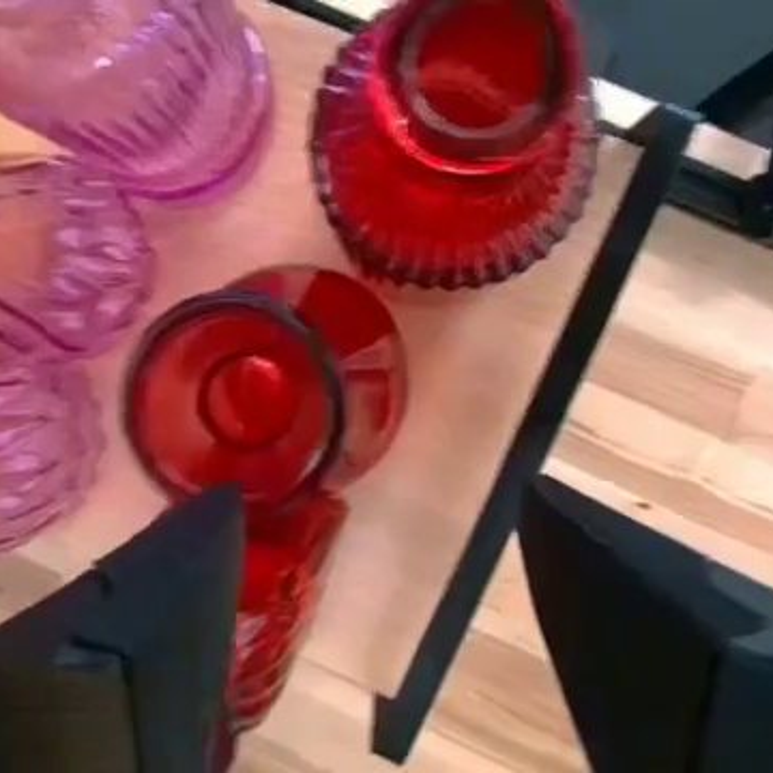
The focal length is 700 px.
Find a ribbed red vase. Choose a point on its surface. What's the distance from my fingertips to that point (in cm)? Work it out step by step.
Where the fingertips would meet: pixel (386, 507), depth ≈ 10.9 cm
Ribbed red vase: pixel (456, 110), depth ≈ 10.4 cm
Ahead = object depth - fingertip depth = 10.4 - 10.9 = -0.5 cm
Right of the fingertips ≈ 1.0 cm
Down from the fingertips ≈ -6.0 cm
Distance = √(ahead² + right² + down²) = √((-0.5)² + 1.0² + (-6.0)²) = 6.1 cm
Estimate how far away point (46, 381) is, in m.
0.218
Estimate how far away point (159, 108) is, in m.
0.164
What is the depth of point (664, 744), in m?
0.069
